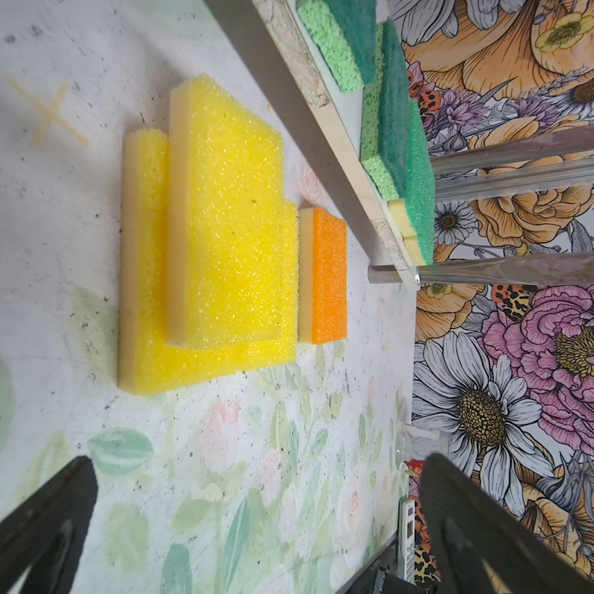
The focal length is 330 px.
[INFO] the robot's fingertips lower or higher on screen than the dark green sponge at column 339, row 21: lower
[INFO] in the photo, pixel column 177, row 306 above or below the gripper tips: above
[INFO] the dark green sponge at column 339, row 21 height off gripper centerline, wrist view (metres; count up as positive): +0.126
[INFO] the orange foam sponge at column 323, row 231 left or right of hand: right
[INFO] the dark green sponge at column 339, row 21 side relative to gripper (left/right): right
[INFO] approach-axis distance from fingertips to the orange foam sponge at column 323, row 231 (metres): 0.232
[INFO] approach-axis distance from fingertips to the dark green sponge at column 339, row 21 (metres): 0.156
